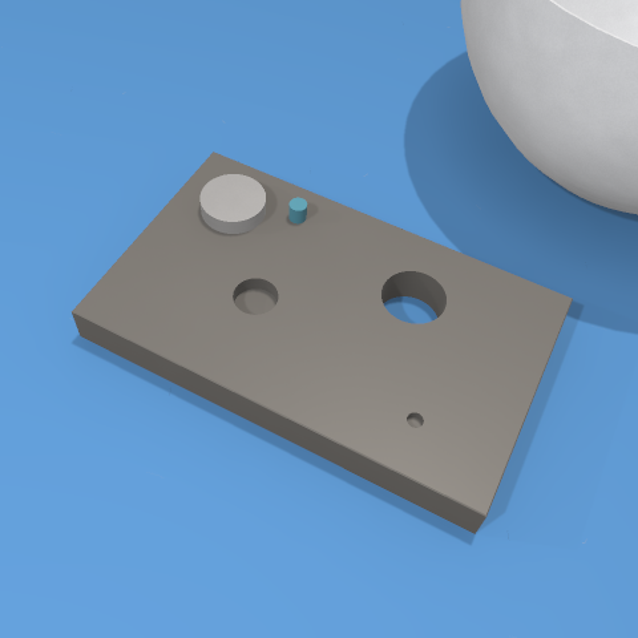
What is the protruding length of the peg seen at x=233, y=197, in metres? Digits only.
0.008
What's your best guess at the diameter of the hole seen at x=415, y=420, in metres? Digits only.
0.007
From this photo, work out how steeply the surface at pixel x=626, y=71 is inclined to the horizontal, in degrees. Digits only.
89
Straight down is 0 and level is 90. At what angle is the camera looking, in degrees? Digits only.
35
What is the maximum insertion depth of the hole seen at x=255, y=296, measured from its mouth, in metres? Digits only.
0.008
